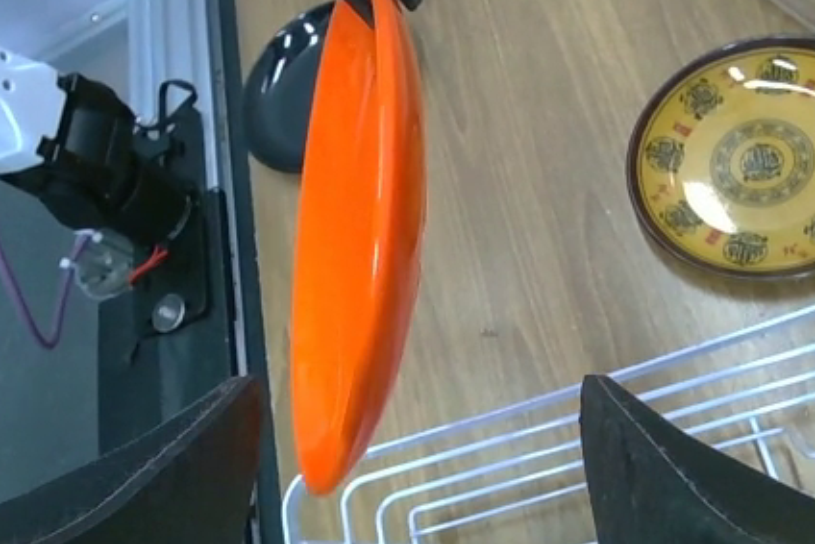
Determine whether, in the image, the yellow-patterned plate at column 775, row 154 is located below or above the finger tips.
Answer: above
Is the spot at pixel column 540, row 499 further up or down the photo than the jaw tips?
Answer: down
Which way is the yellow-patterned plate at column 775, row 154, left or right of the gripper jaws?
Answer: right
